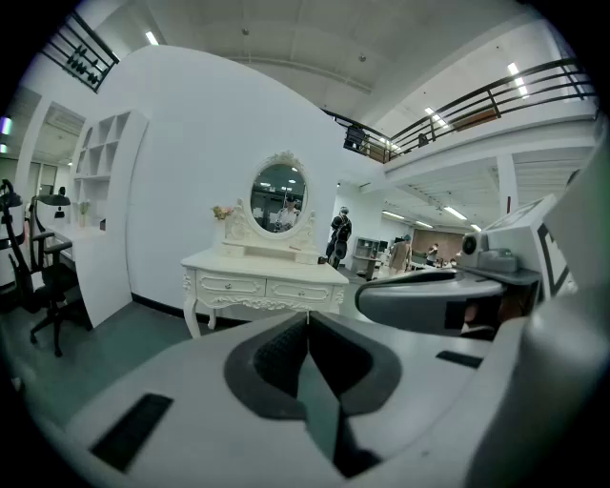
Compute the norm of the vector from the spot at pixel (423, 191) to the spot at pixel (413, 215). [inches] I'd say 60.0 in.
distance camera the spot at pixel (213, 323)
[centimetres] Maybe 108.7 cm.
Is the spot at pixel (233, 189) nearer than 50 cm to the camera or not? no
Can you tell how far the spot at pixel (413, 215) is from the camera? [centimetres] I'd say 470.4 cm.
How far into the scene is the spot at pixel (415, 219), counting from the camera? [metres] Depth: 4.729 m.
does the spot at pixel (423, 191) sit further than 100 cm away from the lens yes
